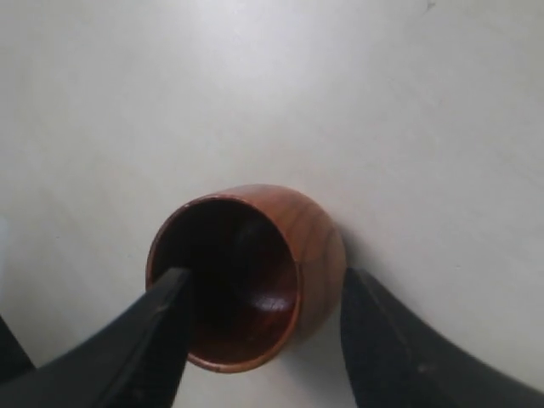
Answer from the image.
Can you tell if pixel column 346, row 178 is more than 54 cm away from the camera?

no

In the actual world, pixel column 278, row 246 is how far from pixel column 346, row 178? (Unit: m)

Straight line: 0.051 m.

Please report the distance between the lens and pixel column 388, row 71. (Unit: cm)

Maybe 21.4 cm.

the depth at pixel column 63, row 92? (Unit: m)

Roughly 0.295 m from the viewpoint.

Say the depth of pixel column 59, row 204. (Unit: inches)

Its depth is about 11.5 in.

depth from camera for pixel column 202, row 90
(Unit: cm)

Depth: 25.3 cm.

